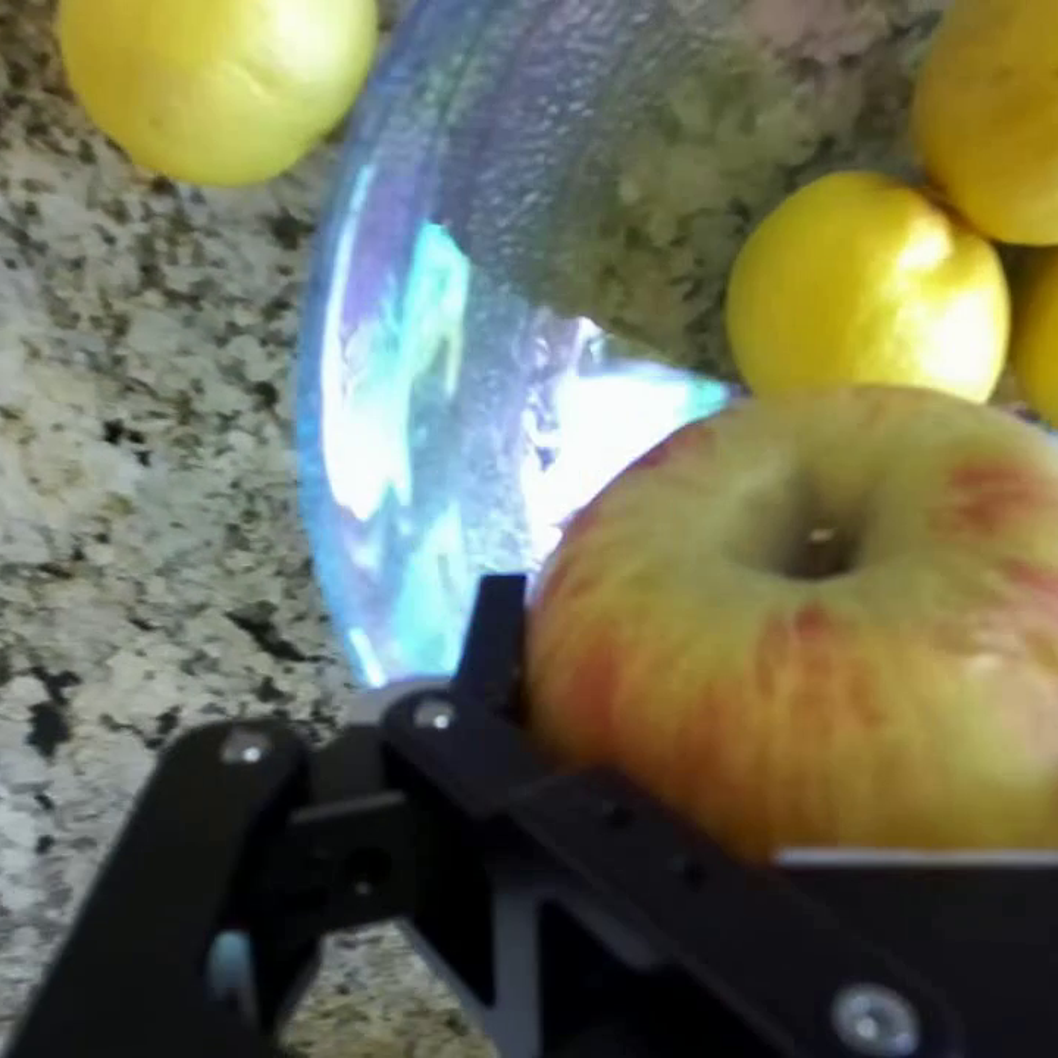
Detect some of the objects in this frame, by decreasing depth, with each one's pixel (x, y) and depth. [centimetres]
yellow lemon: [855, 278]; 22.6 cm
yellow lemon: [193, 91]; 21.3 cm

